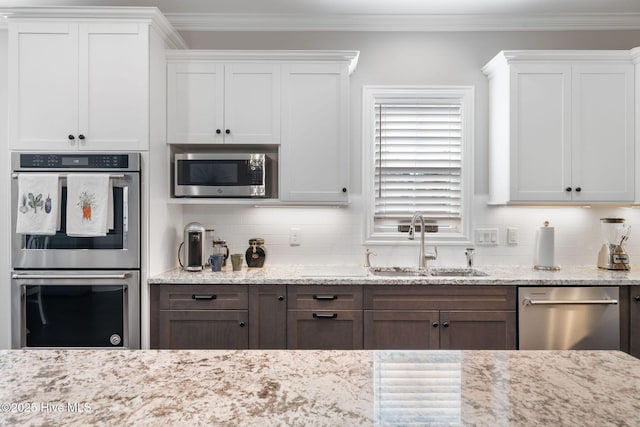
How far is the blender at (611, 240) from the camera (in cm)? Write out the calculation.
Endpoints: (614, 217), (614, 270)
True size ≈ 38.2 cm
Size in the image = 270 - 217 = 53 px
Focal length ≈ 420 px
Depth = focal length · true size / size in the image = 420 · 38.2 / 53 = 302.7 cm
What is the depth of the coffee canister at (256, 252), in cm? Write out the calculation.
Endpoints: (255, 237), (255, 268)
True size ≈ 21.8 cm
Size in the image = 268 - 237 = 31 px
Depth = focal length · true size / size in the image = 420 · 21.8 / 31 = 295.4 cm
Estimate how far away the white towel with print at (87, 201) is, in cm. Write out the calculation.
Endpoints: (90, 173), (90, 237)
True size ≈ 37.7 cm
Size in the image = 237 - 173 = 64 px
Depth = focal length · true size / size in the image = 420 · 37.7 / 64 = 247.4 cm
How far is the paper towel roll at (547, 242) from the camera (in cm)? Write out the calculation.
Endpoints: (546, 220), (546, 270)
True size ≈ 35.0 cm
Size in the image = 270 - 220 = 50 px
Depth = focal length · true size / size in the image = 420 · 35.0 / 50 = 294.0 cm
